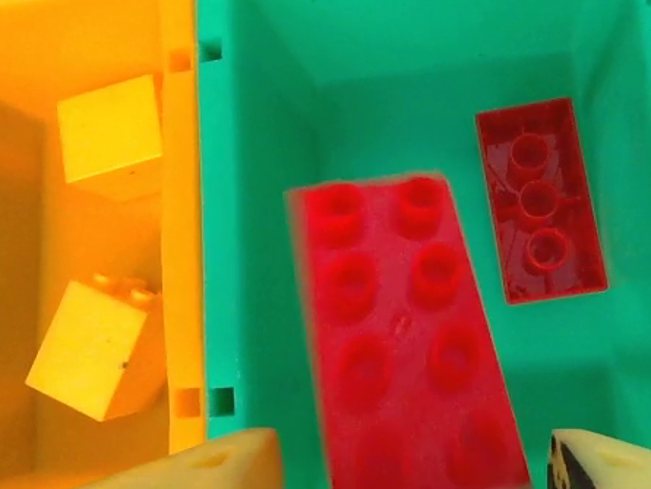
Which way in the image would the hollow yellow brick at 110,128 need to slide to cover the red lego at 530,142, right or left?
right
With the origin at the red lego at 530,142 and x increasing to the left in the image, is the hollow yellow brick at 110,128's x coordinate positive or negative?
positive
